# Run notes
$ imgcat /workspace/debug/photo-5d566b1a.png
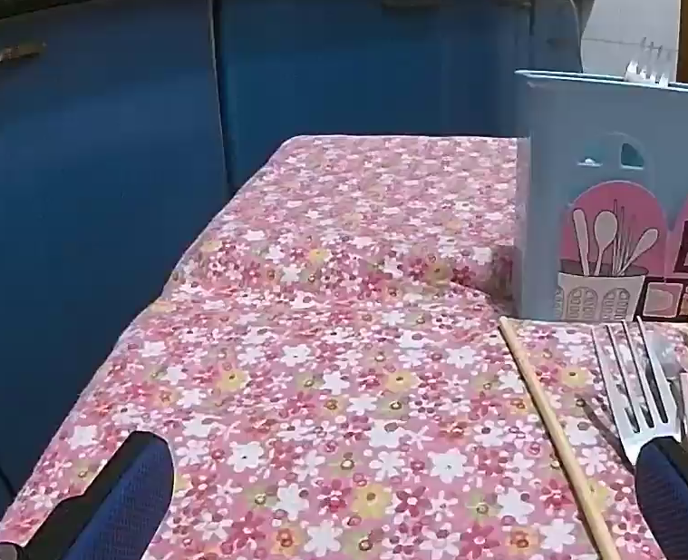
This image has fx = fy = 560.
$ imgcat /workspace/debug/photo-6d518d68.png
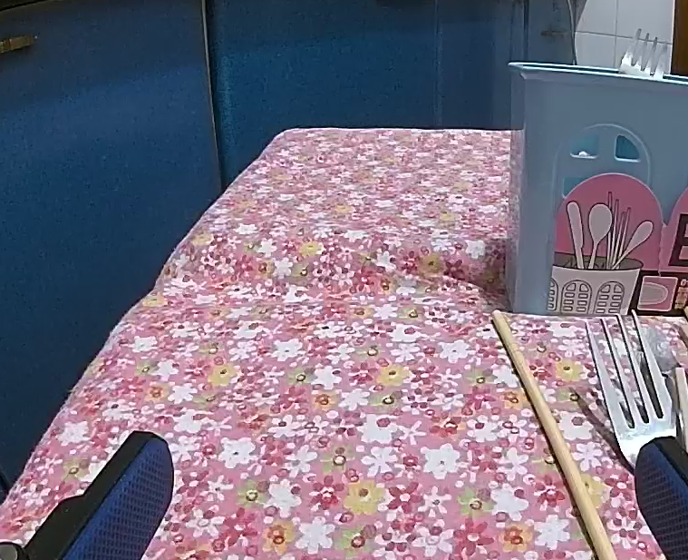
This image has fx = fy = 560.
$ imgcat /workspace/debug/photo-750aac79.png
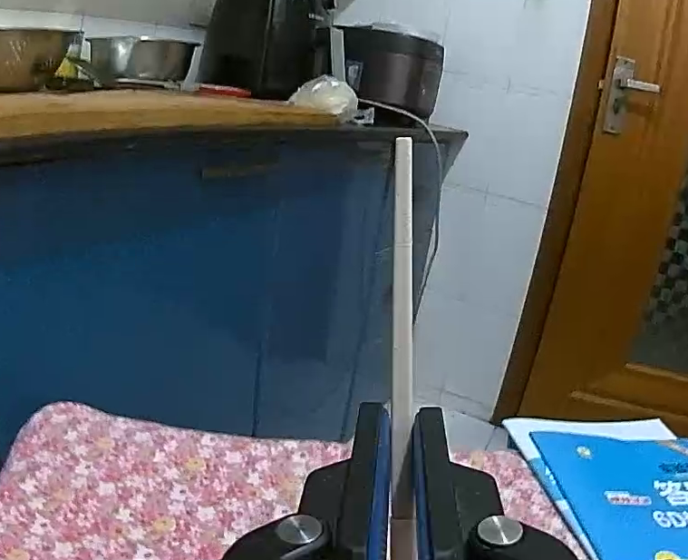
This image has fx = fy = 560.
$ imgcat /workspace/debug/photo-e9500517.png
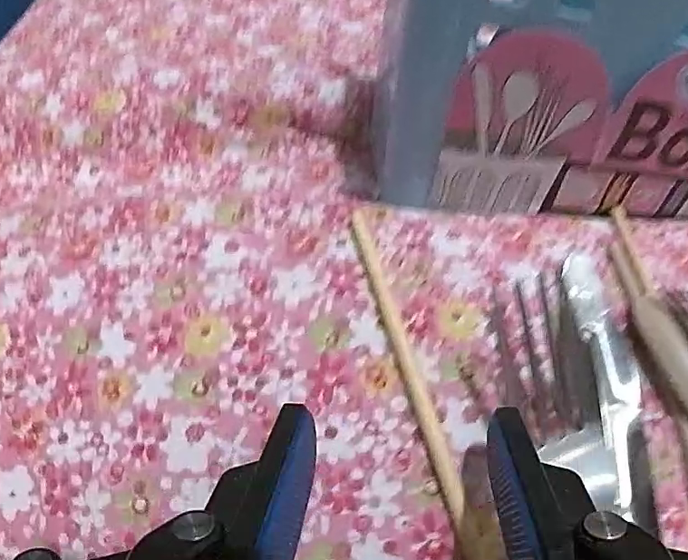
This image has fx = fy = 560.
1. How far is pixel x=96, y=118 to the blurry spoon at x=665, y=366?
0.223 m
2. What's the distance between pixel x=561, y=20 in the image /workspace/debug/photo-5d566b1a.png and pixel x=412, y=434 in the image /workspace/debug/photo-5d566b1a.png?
1.379 m
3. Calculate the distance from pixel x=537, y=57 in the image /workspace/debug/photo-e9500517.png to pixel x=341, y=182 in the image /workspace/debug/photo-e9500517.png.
0.093 m
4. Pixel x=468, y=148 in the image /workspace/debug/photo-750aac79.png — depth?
1.421 m
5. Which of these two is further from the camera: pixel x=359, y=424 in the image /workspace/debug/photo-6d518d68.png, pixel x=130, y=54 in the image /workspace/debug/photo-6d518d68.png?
pixel x=130, y=54 in the image /workspace/debug/photo-6d518d68.png
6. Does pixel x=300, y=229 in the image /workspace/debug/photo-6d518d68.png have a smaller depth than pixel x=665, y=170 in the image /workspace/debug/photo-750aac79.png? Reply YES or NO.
YES
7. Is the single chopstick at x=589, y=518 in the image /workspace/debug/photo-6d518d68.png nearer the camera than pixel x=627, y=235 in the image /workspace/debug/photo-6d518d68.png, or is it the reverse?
the single chopstick at x=589, y=518 in the image /workspace/debug/photo-6d518d68.png
